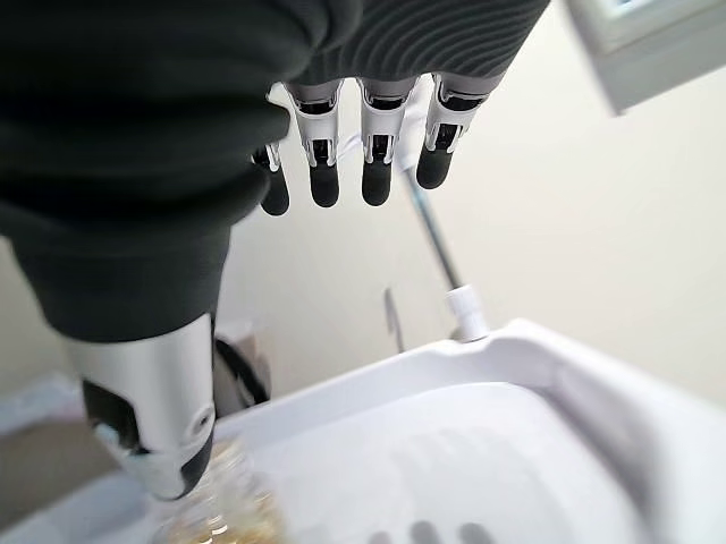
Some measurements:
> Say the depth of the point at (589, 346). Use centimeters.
approx. 52.7 cm
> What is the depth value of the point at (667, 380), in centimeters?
approx. 50.4 cm
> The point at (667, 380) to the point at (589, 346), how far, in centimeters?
approx. 11.2 cm
